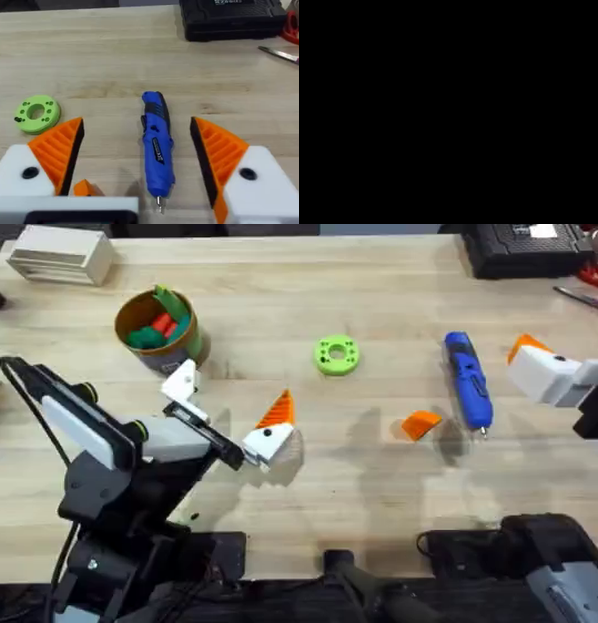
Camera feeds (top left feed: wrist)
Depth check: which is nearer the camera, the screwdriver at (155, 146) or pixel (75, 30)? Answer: The screwdriver at (155, 146)
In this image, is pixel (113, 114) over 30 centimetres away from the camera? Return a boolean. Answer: True
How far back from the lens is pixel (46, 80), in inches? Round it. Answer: 21 inches
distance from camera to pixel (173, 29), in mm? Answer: 600 millimetres
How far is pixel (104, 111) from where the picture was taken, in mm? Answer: 480 millimetres
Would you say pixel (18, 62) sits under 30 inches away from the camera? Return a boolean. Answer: True
